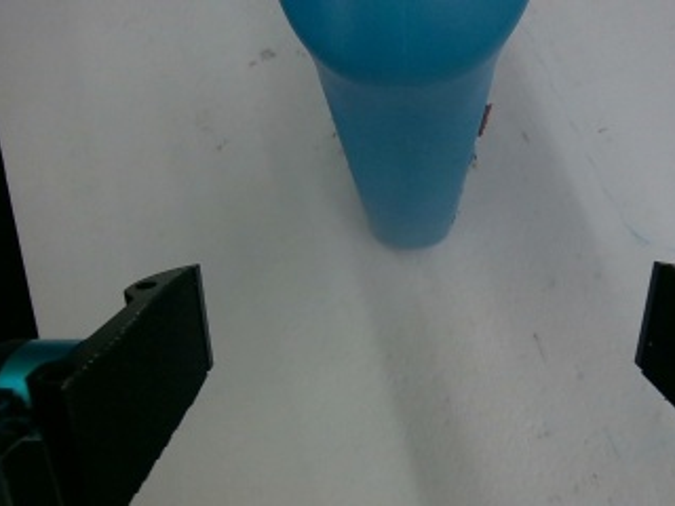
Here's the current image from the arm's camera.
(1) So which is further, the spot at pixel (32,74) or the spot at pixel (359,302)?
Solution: The spot at pixel (32,74) is further.
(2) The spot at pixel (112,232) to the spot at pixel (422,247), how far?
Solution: I get 16.6cm.
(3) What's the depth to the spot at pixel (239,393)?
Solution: Around 23.0cm.
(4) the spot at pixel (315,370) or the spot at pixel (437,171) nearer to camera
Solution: The spot at pixel (437,171) is the nearer one.
